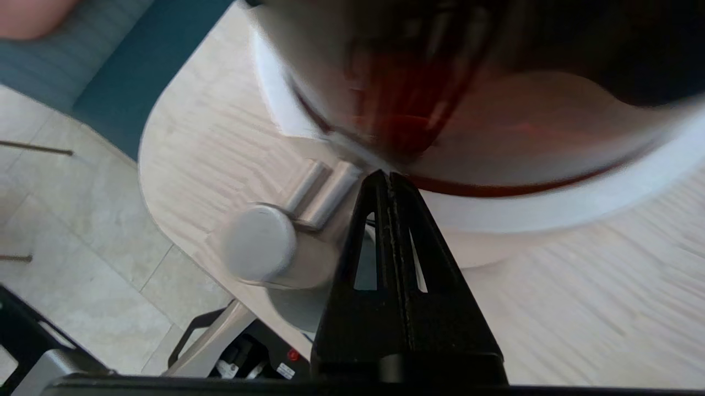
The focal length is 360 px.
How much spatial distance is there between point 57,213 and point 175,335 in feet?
2.655

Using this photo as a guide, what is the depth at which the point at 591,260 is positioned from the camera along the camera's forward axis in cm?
30.7

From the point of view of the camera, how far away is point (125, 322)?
1305 millimetres

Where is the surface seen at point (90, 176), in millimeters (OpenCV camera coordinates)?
(-1120, -102, 1515)

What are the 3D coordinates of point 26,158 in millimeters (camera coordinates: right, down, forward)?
(-1500, -191, 1636)

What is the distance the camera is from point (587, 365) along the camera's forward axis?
0.947 ft

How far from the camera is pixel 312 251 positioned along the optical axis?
0.113 meters

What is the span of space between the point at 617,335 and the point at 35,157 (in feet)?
7.076

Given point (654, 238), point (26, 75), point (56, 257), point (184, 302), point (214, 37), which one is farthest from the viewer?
point (56, 257)

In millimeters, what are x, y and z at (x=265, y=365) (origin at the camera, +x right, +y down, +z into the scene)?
(-221, 420, 903)

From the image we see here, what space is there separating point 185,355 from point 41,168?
4.210ft

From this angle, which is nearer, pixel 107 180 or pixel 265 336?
pixel 265 336

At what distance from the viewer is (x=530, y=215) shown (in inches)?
4.77

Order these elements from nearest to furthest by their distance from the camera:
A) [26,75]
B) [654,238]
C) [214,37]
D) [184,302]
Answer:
1. [654,238]
2. [214,37]
3. [26,75]
4. [184,302]

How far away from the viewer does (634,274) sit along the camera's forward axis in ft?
0.970

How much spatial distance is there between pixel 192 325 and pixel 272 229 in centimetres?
105.1

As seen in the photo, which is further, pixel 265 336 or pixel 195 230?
pixel 265 336

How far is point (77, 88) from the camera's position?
37.20 inches

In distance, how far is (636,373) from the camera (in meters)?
0.279

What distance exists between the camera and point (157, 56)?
91.1cm

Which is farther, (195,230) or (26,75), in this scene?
(26,75)

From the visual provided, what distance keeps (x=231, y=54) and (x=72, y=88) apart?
2.515 feet

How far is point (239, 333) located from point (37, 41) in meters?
0.856
